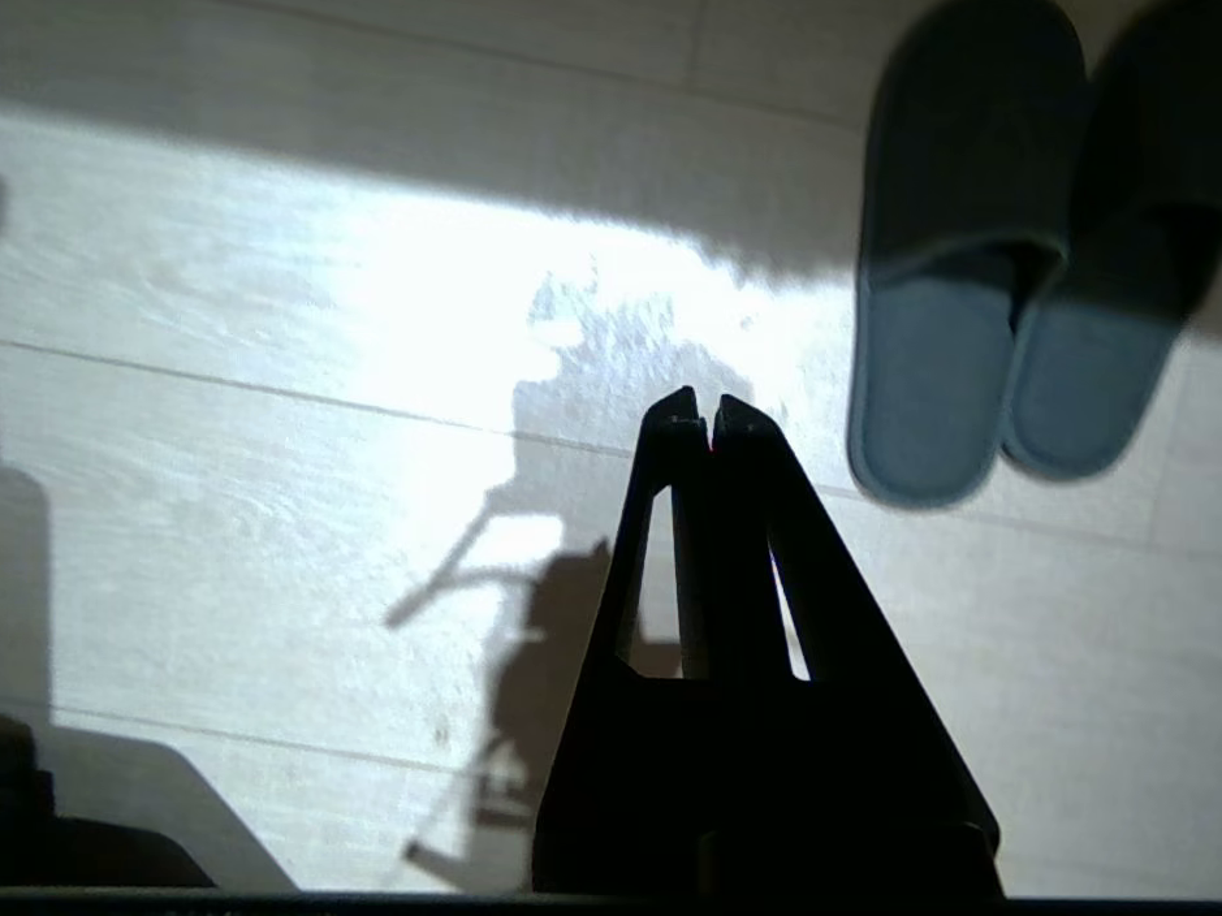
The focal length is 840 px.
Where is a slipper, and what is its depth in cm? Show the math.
Location: (977, 124)
Opposite edges: (861, 233), (1062, 261)
Size in the image = sqrt((1062 - 861)^2 + (261 - 233)^2) = 203 px
Physical size ≈ 10.0 cm
Depth = focal length * physical size / size in the image = 840 * 10.0 / 203 = 41.4 cm
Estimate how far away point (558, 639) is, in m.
0.469
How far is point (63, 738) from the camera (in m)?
0.463
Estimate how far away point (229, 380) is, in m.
0.448
